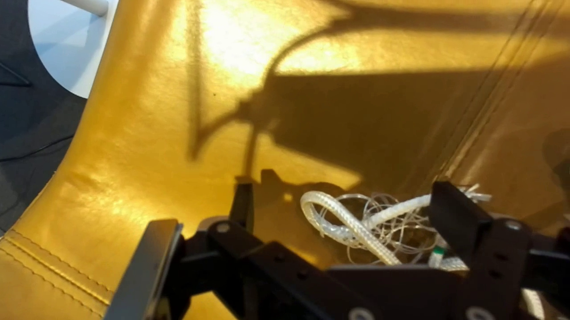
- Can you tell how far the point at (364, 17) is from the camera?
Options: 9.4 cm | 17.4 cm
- 17.4 cm
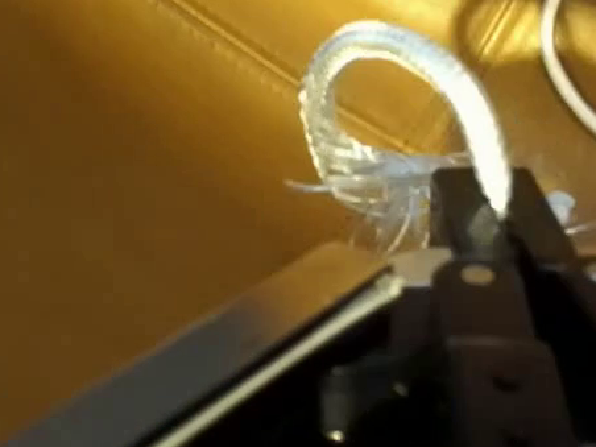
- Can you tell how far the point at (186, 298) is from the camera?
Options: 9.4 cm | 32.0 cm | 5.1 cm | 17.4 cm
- 32.0 cm
